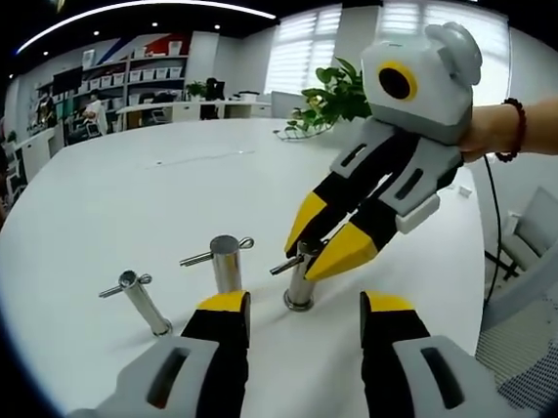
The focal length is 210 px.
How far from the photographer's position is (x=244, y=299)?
100mm

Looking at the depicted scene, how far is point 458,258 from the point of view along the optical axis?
0.731 ft

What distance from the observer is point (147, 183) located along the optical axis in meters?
0.318

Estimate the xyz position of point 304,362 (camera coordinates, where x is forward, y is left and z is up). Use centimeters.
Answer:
(11.8, -1.5, -11.1)

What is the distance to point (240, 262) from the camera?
0.201m

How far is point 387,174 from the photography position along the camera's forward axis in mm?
141

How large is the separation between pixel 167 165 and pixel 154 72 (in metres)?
5.108

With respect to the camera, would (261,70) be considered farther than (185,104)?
Yes

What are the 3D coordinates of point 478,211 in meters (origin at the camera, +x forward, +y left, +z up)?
(0.403, -0.591, -0.014)

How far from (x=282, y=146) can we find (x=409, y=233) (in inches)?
17.48

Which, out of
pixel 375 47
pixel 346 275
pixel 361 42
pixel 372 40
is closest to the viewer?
pixel 375 47

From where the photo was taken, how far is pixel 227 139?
621 mm

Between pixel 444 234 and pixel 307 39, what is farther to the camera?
pixel 307 39

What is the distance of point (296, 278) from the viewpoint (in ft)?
0.474

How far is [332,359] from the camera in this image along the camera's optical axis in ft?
0.392

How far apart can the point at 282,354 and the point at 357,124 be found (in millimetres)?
731

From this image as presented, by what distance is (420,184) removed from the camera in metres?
0.103

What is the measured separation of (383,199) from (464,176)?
1.222m

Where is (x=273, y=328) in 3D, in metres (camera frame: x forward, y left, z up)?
(0.142, 0.007, -0.093)

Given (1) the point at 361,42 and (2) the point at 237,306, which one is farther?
(1) the point at 361,42

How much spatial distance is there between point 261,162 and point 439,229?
15.59 inches

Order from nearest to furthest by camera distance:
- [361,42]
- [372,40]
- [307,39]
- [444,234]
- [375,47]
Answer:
[375,47] → [444,234] → [372,40] → [361,42] → [307,39]

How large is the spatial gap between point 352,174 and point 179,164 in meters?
0.384
